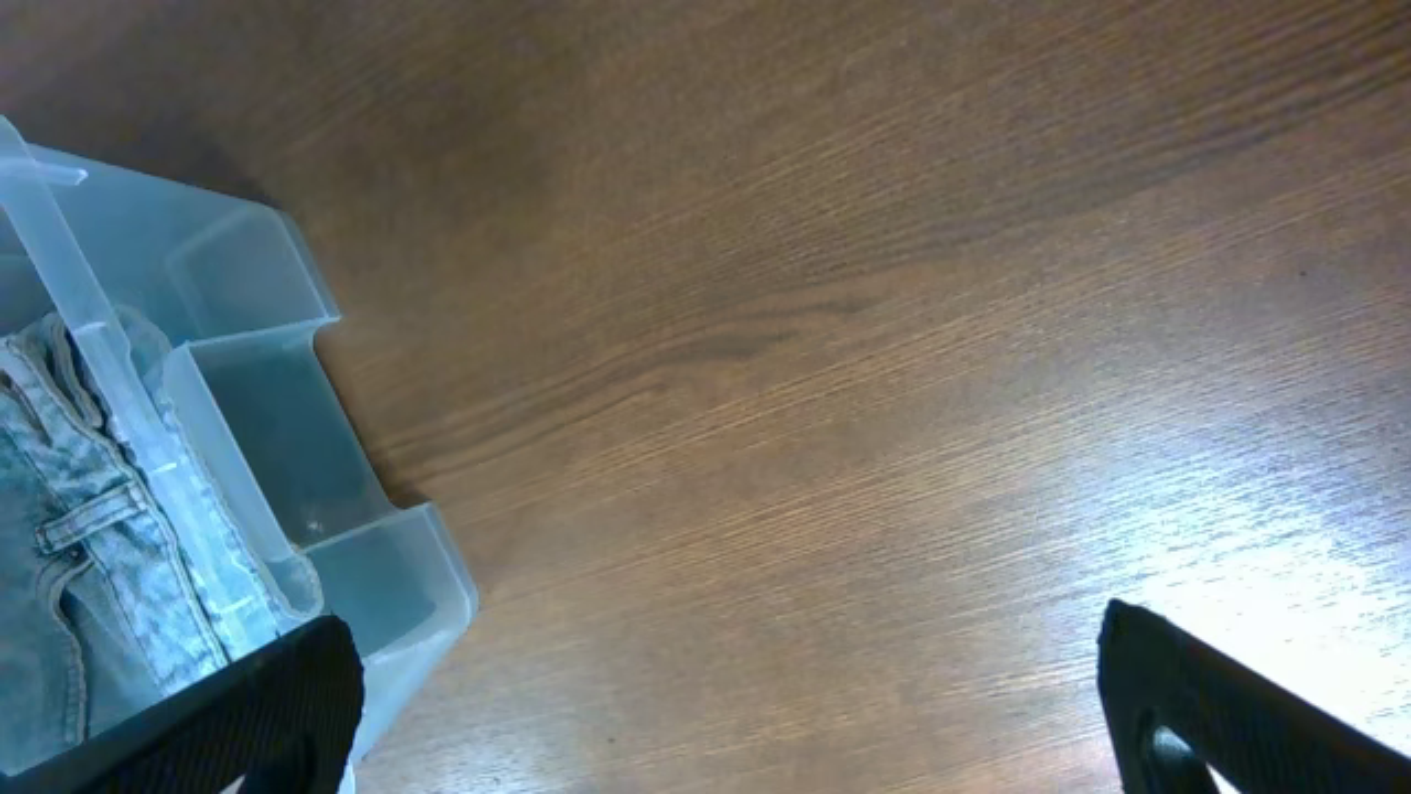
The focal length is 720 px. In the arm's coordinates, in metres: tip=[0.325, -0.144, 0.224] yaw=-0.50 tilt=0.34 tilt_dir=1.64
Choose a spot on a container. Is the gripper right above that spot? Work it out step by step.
Container: at (120, 239)
Spot straight below the gripper: (799, 399)
Gap right in the picture ≈ -0.283 m
Gap up in the picture ≈ 0.069 m
Picture right, in the arm's axes = (cos(yaw), sin(yaw)) = (cos(-0.50), sin(-0.50)) = (0.878, -0.479)
Picture up, in the arm's axes = (-sin(yaw), cos(yaw)) = (0.479, 0.878)
Move = gap right × picture right + gap up × picture up = -0.283 × (0.878, -0.479) + 0.069 × (0.479, 0.878) = (-0.215, 0.196) m
Goal = tip + move = (0.325, -0.144) + (-0.215, 0.196) = (0.110, 0.052) m
Distance to move = √((-0.215)² + 0.196²) = 0.291 m
Lined up (within 0.02 m)? 0.291 ≥ 0.02, so no
